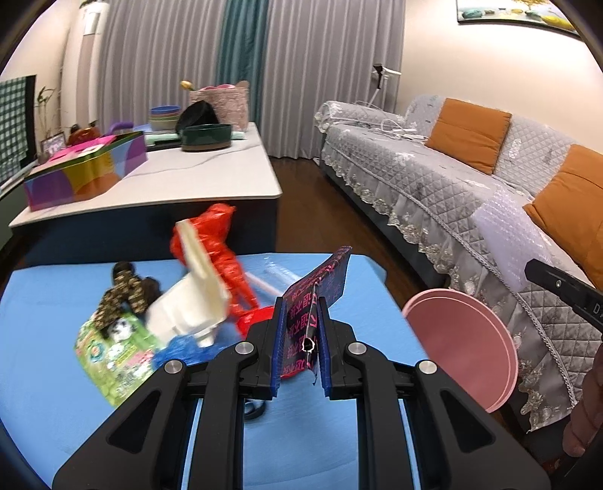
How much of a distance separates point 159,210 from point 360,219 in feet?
3.41

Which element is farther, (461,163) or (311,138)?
(311,138)

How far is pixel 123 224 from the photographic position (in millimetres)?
257

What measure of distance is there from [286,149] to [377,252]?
1.51 meters

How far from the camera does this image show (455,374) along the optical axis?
1.187 feet

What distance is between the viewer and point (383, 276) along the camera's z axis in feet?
1.57

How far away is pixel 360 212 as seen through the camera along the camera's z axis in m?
1.25

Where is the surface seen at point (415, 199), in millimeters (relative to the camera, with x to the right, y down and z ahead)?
(389, -159, 721)

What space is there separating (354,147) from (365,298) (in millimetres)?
1037

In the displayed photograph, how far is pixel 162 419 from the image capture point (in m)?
0.04

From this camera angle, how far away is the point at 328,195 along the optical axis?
55.41 inches

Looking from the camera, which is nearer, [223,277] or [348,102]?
[223,277]

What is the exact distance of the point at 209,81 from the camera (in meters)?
1.49

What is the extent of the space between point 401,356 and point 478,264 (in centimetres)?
43.4

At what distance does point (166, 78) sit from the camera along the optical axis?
4.395 ft

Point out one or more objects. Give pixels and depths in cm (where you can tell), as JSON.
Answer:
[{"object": "pink bin", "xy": [460, 339], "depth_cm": 36.7}, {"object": "green packet", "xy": [113, 351]}, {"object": "white table", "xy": [189, 177], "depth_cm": 33.1}, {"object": "colourful box", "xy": [87, 170]}, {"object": "white carton", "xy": [189, 302], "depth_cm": 22.9}, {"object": "blue table", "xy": [38, 377]}]

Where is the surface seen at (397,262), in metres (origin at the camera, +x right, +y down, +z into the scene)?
(0.391, 0.067, 0.899)

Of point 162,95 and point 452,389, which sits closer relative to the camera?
point 452,389
